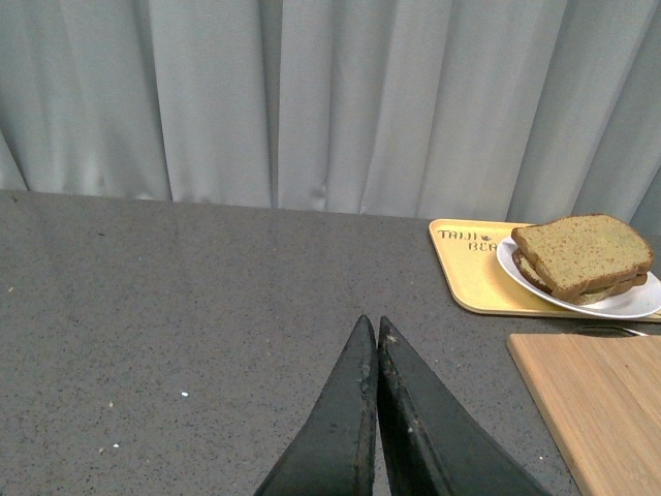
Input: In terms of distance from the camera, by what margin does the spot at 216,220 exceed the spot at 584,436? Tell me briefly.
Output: Close to 32.6 cm.
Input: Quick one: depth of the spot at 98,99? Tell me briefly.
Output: I'd say 62.2 cm.
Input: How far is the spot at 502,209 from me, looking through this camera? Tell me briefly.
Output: Looks like 70.5 cm.
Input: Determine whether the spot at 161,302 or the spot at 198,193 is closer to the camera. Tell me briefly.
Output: The spot at 161,302.
